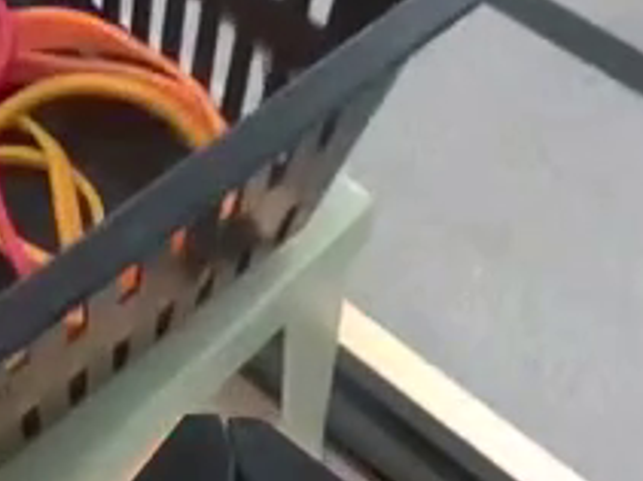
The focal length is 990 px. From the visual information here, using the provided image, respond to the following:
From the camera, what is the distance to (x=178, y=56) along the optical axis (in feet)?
0.47

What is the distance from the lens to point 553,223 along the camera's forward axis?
1.39 metres

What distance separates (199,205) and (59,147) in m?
0.05

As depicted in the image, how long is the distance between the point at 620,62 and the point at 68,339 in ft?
5.08

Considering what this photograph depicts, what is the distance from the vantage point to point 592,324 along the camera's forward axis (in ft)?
4.31

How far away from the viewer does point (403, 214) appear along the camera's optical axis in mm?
1375

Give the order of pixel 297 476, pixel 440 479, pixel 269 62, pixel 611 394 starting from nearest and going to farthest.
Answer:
pixel 297 476
pixel 269 62
pixel 440 479
pixel 611 394

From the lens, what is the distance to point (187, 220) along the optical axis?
0.319 feet

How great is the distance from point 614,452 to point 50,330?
1218 mm

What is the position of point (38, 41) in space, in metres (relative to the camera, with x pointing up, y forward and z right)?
(0.030, 0.145, -0.043)

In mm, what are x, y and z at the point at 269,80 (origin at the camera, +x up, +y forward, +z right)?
(21, 132, -7)

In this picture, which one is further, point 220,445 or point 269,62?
point 269,62

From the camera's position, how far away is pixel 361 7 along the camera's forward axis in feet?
0.39

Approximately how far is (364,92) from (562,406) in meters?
1.20

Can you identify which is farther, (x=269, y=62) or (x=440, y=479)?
(x=440, y=479)

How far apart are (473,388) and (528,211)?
0.918 ft

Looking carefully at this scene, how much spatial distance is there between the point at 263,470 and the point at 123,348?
0.135 ft

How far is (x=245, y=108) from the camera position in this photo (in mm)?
138

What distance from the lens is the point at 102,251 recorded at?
0.09m

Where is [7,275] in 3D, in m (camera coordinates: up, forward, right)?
(-0.005, 0.131, -0.043)

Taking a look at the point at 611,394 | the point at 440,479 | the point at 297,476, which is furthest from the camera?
the point at 611,394

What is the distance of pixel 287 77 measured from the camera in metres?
0.13
